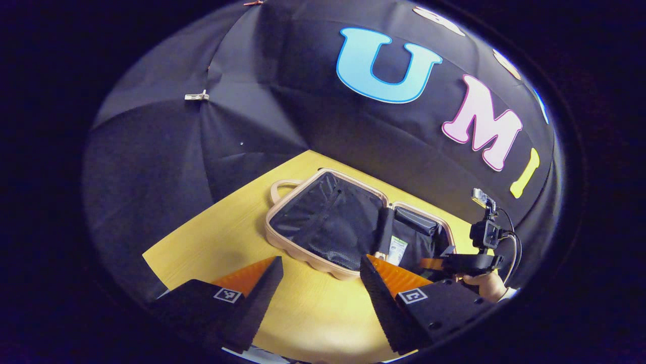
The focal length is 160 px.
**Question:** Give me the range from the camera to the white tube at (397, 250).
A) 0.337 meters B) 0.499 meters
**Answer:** A

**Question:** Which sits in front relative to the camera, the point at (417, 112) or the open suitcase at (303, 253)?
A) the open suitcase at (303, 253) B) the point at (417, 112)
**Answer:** A

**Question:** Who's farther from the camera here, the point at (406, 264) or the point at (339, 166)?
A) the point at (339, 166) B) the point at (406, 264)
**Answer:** A

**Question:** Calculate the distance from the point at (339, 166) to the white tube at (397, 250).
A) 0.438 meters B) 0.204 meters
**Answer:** A

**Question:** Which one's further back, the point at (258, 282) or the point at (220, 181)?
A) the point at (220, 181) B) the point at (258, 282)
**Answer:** A

